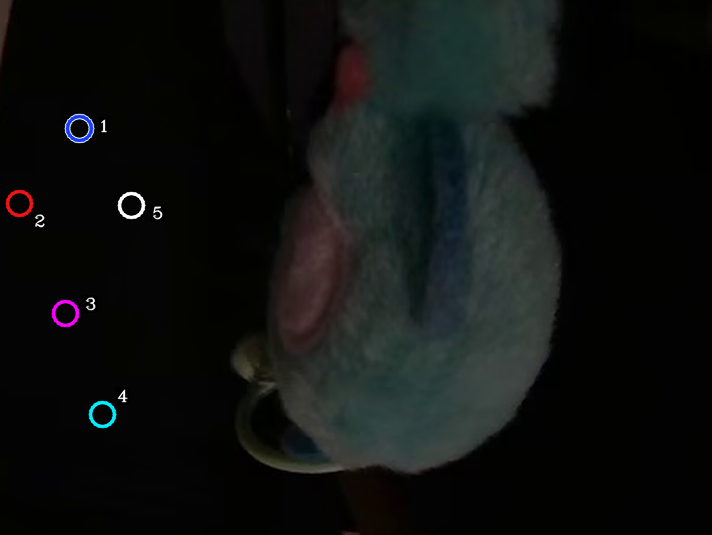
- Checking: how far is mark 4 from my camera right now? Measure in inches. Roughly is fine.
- The scene depth at mark 4 is 29 in.
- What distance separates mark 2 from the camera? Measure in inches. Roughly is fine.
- Mark 2 lies at roughly 26 in from the camera.
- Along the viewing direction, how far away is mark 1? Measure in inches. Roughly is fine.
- Mark 1 lies at roughly 25 in from the camera.
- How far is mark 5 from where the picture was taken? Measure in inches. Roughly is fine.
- The photo places mark 5 at a depth of 26 in.
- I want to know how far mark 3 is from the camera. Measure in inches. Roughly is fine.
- From the viewpoint of this photo, mark 3 is 27 in away.
